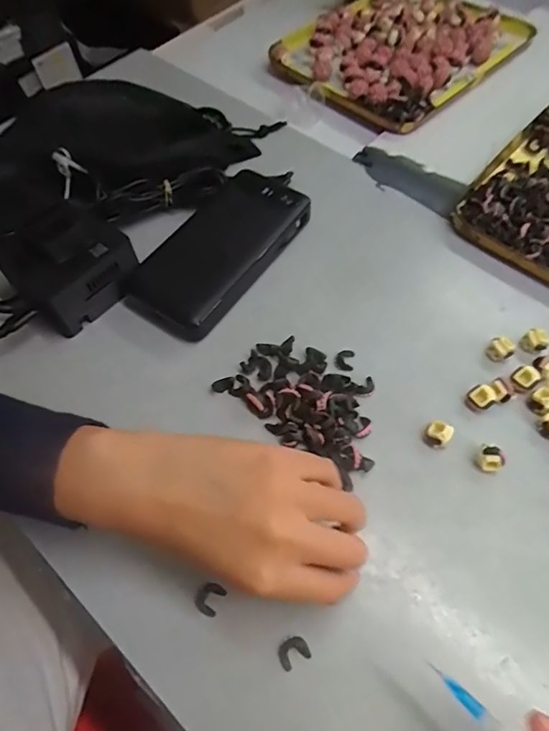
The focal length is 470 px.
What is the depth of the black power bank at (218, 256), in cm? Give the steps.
Edge pixels: (292, 172), (156, 322)
Real size ~ 15.8 cm
Size in the image = sqrt((292 - 156)**2 + (322 - 172)**2) = 202 px
Depth = focal length * real size / size in the image = 470 * 15.8 / 202 = 36.8 cm
